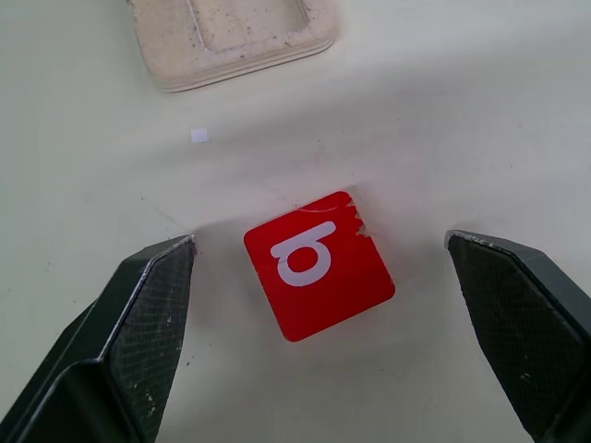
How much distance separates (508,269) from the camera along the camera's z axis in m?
0.072

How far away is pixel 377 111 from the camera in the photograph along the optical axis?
113mm

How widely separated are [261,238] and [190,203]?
25 mm

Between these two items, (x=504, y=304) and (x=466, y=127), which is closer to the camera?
(x=504, y=304)

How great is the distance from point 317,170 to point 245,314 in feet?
0.153

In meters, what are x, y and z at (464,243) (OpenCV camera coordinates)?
(0.042, 0.005, 0.089)

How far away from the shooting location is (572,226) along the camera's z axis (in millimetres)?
104

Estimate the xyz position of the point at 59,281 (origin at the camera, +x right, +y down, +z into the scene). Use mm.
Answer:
(-66, 17, 102)

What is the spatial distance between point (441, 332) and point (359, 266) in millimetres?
28

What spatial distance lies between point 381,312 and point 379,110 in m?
0.061

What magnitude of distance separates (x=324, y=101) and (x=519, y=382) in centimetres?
8.9

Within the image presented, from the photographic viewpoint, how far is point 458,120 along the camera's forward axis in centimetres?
11.3

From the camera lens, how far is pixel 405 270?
10.1 cm

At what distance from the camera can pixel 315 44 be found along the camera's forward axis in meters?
0.113

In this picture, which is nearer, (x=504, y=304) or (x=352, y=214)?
(x=504, y=304)

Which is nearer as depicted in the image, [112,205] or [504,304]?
[504,304]

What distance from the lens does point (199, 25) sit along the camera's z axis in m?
0.109

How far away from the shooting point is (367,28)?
0.383 ft

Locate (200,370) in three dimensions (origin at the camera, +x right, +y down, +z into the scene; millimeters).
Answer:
(-24, 39, 94)

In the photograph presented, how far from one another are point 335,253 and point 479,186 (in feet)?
0.162

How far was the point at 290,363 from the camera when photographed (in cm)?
9.5
